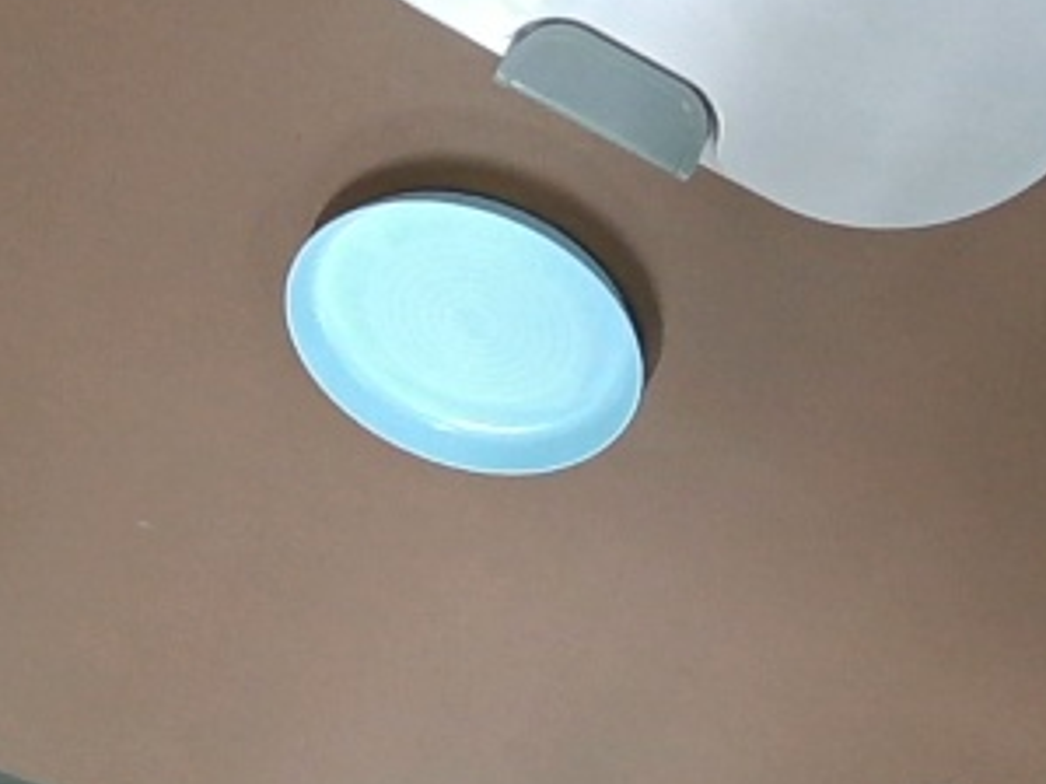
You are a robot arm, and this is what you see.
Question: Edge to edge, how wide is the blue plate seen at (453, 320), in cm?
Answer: 18.5

